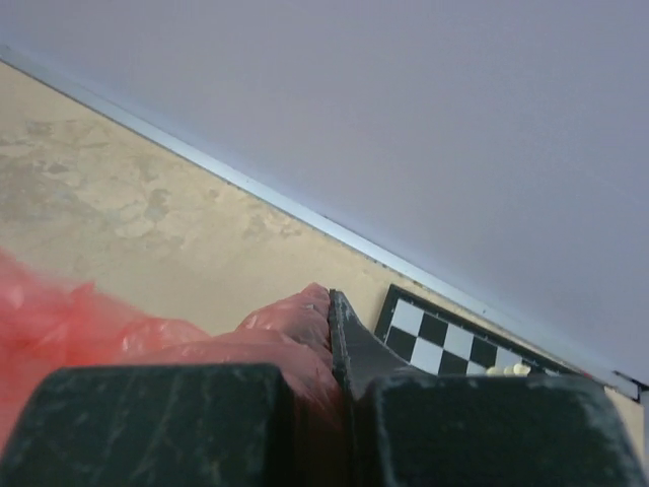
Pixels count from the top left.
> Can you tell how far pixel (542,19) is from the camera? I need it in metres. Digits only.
0.277
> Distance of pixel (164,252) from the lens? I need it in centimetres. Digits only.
47.0
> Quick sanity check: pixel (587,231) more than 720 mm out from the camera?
no
